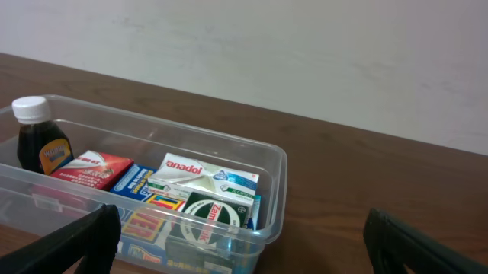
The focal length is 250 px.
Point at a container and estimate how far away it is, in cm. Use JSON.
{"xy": [123, 133], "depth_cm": 32.5}
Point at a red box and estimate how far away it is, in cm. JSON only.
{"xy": [95, 170], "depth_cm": 28.8}
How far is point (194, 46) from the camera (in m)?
0.582
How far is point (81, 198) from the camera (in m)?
0.208
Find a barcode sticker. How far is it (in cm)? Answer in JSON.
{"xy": [46, 202], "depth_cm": 22.9}
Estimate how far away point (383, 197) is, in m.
0.389
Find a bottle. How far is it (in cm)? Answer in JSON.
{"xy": [44, 152], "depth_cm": 27.2}
